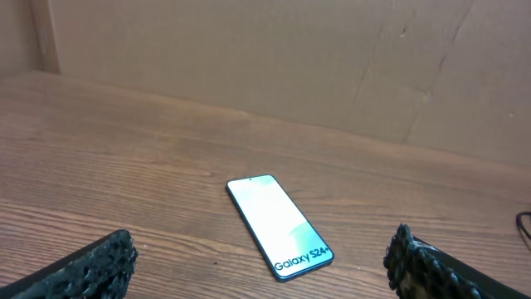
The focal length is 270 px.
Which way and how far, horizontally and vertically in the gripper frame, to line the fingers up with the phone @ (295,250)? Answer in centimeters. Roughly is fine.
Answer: 3 centimeters to the right / 16 centimeters down
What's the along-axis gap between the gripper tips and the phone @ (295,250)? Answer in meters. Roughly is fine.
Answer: 0.15 meters
